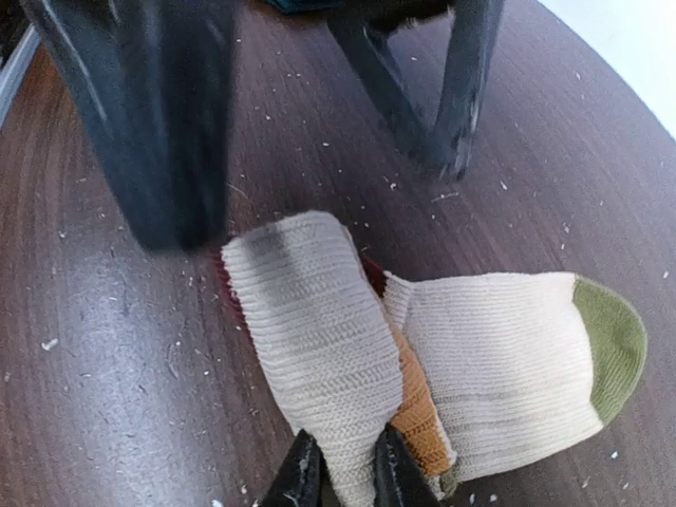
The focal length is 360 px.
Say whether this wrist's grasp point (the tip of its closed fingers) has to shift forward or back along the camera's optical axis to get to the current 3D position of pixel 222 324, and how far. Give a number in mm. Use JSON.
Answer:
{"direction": "forward", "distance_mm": 32}

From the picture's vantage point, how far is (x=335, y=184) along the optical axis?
16.4cm

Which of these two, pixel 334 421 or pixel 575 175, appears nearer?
pixel 334 421

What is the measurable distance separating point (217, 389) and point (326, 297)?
60 mm

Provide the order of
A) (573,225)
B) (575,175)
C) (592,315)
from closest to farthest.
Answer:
1. (592,315)
2. (573,225)
3. (575,175)

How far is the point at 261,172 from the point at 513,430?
0.157 meters

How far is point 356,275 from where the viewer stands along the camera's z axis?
94mm

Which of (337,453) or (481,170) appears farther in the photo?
(481,170)

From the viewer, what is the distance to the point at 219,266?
0.134 meters

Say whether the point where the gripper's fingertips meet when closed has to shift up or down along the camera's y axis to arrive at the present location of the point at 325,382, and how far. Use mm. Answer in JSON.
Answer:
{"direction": "up", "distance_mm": 24}

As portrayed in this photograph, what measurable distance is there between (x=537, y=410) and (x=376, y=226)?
10.8cm

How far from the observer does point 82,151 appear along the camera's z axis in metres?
0.146

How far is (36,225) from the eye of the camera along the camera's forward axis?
12.3 cm

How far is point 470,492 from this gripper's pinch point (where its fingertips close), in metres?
0.062

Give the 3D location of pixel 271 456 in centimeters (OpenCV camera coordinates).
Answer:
(-2.4, 6.9, 10.5)

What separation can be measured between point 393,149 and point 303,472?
0.157 m

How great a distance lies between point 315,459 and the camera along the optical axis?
7.5 centimetres

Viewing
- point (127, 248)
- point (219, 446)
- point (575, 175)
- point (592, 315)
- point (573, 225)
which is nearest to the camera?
point (219, 446)

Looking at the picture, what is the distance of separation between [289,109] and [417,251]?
0.103 meters

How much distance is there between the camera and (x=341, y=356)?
0.269 feet

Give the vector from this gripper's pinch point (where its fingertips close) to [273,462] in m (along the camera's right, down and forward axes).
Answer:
(-0.025, 0.016, 0.012)

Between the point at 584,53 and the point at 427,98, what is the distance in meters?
0.388

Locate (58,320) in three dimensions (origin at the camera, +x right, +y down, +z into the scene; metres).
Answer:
(-0.111, 0.027, 0.108)

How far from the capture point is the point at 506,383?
0.132 meters

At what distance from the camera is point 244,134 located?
6.64 inches

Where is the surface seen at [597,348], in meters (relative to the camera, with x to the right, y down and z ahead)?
(0.127, 0.049, 0.144)

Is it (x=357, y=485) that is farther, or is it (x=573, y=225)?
(x=573, y=225)
